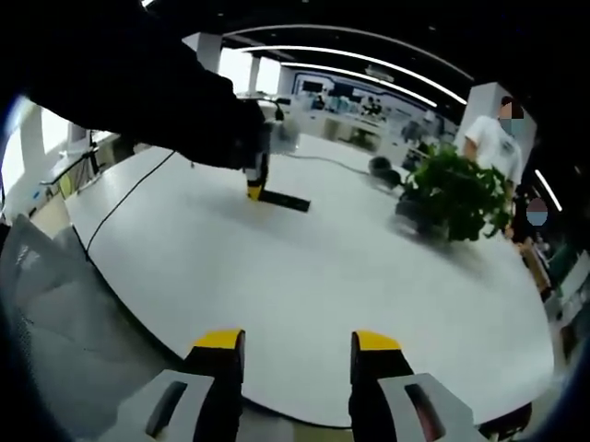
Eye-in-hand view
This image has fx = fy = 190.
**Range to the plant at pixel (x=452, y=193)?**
14.8 in.

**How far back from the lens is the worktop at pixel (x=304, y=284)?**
11.7 in.

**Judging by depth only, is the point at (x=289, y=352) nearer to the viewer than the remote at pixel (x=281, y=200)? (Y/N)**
Y.

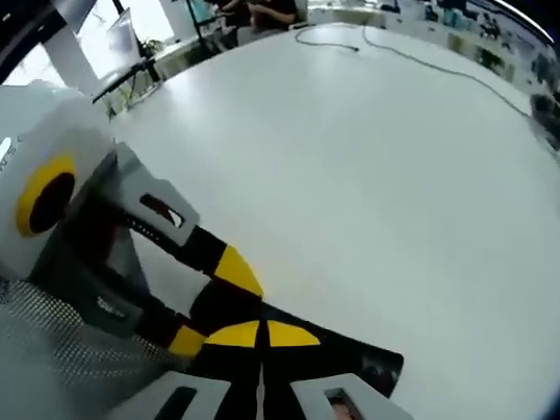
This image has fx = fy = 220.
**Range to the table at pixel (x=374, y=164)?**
8.3 in.

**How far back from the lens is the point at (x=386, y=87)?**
12.2 in.

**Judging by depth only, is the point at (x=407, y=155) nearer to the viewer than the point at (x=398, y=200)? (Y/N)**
N.

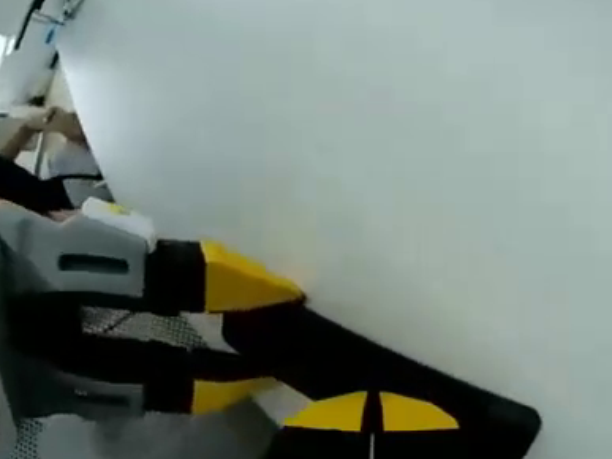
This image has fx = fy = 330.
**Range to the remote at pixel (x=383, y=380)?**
4.7 in.

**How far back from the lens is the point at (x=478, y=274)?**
4.5 in.

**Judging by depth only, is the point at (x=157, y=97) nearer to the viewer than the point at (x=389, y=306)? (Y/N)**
N.

